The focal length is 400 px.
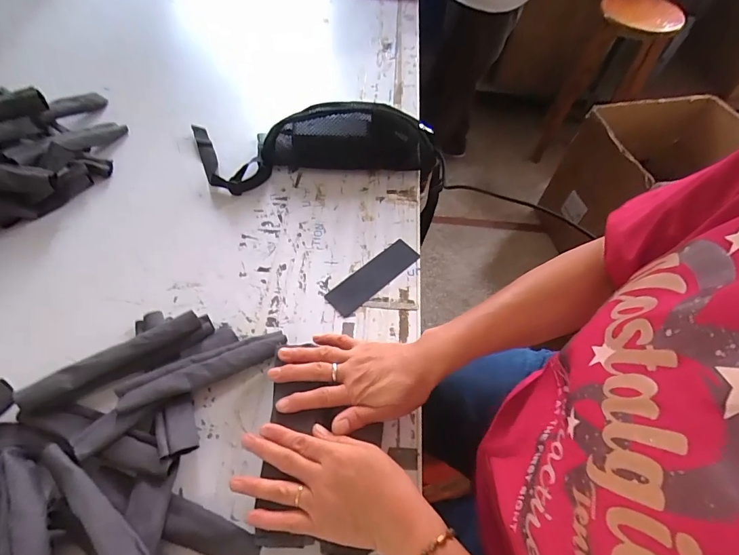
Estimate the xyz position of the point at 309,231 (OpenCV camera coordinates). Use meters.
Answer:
(-0.091, -0.070, 0.605)

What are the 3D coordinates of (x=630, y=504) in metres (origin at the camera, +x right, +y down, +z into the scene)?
(0.137, 0.119, 0.208)

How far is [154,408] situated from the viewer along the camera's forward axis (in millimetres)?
420

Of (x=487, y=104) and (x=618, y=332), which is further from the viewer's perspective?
(x=487, y=104)

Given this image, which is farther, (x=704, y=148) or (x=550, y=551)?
(x=704, y=148)

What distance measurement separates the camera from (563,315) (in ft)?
1.352

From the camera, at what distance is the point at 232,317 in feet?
1.697

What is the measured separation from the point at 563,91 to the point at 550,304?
1715 millimetres

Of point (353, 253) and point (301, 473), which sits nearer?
point (301, 473)

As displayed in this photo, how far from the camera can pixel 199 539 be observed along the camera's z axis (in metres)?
0.378

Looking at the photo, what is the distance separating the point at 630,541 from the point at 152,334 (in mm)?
461

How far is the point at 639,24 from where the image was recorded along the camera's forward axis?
1.380 metres

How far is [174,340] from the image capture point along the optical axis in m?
0.464

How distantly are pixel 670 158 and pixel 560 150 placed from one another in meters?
0.451

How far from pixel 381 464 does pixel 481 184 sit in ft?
5.896

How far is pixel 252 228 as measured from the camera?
60.1 cm

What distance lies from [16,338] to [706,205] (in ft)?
2.364

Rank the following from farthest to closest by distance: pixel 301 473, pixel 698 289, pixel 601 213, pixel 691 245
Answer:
pixel 601 213 → pixel 301 473 → pixel 691 245 → pixel 698 289

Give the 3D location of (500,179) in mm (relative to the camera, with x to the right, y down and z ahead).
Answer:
(654, -488, 1978)

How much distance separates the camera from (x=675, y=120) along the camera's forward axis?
144.9cm

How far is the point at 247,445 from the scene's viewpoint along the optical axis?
393mm

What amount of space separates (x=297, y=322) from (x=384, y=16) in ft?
2.915

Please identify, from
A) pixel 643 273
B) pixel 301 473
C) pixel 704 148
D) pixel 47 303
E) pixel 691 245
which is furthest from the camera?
pixel 704 148
